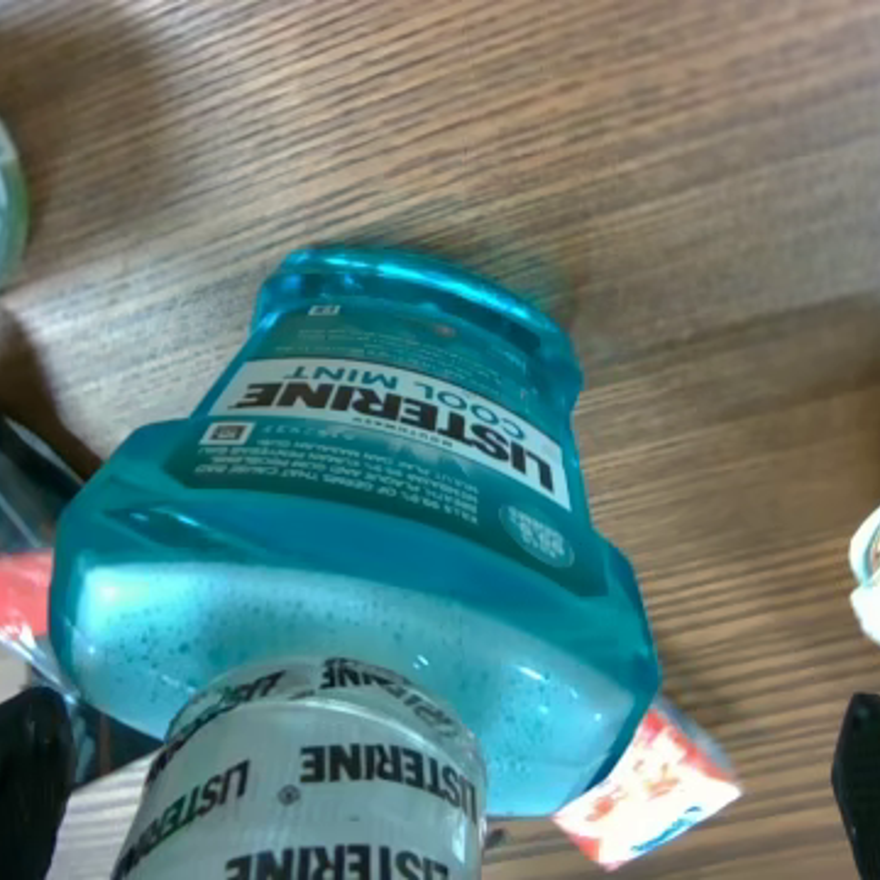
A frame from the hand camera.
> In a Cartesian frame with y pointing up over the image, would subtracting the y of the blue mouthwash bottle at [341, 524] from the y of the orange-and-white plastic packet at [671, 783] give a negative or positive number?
negative
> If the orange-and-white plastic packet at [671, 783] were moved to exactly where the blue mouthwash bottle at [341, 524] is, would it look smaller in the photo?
no
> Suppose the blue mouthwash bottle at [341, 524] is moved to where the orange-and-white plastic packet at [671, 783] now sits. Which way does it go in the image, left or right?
right
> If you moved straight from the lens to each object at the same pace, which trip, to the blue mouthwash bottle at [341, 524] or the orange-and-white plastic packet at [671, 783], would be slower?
the orange-and-white plastic packet
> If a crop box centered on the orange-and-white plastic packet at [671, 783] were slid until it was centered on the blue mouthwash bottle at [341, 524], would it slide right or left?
left
